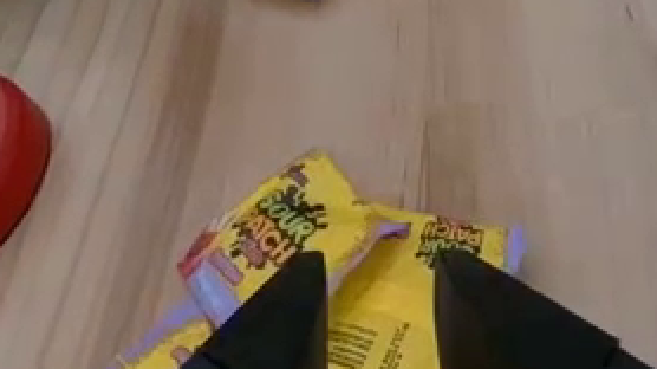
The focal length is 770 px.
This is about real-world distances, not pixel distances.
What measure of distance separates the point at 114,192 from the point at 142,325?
79 millimetres

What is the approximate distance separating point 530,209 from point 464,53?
9.0 cm

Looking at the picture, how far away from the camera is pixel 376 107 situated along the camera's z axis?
0.342m

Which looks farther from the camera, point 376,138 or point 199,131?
point 199,131

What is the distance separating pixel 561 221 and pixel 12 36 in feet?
1.207

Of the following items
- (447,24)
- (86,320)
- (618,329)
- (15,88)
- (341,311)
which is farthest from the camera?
(15,88)

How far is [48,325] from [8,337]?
0.067 feet

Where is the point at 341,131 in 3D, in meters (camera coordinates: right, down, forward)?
(0.005, -0.024, 0.340)

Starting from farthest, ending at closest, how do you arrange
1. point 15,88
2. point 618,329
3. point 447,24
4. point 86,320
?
point 15,88, point 447,24, point 86,320, point 618,329

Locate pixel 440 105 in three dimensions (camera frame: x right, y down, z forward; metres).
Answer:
(0.048, -0.034, 0.331)

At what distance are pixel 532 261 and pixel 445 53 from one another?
0.115m

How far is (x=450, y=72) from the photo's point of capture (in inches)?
13.38

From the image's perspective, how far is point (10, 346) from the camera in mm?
331

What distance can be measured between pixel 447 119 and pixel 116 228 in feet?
0.517

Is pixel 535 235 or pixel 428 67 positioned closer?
pixel 535 235

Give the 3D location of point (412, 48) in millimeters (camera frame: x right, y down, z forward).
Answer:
(39, -64, 357)

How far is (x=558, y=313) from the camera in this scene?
0.085 metres

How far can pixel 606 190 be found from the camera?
281 mm

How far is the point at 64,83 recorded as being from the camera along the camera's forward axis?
1.420 feet

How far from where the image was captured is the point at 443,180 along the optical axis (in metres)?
0.307

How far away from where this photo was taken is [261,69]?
38.3 cm

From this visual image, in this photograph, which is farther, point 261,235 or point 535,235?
point 261,235

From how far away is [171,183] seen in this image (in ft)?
1.171
